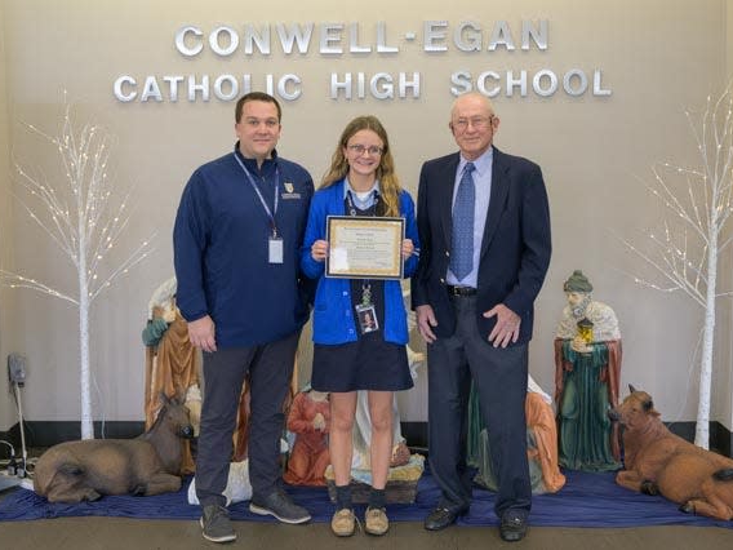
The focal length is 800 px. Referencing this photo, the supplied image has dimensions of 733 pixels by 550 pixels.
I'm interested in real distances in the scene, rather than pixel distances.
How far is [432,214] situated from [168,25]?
2.18 m

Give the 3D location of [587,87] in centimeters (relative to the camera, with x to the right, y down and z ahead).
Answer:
(125, -106, 449)

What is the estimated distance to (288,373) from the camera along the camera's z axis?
3.51 meters

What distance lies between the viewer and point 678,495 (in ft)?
12.0

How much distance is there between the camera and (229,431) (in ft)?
11.2

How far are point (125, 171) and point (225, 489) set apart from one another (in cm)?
203

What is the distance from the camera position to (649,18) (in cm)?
446

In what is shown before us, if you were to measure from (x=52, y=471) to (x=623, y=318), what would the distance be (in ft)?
10.4

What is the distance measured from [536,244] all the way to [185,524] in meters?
1.96

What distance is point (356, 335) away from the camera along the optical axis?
3249mm

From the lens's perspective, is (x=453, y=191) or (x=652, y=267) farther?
(x=652, y=267)

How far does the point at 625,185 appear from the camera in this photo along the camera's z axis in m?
4.56

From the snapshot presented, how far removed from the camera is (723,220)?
13.6ft

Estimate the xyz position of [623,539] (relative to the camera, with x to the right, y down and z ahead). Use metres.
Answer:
(1.09, 1.12, 3.39)

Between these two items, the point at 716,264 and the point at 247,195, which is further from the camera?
the point at 716,264

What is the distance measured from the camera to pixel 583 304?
4181 millimetres

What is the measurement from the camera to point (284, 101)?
180 inches

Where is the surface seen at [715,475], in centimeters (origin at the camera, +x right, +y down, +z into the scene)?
(155, 89, 353)

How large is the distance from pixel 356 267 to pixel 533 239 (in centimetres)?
72

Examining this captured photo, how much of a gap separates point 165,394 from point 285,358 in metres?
0.95

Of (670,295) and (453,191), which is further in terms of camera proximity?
(670,295)
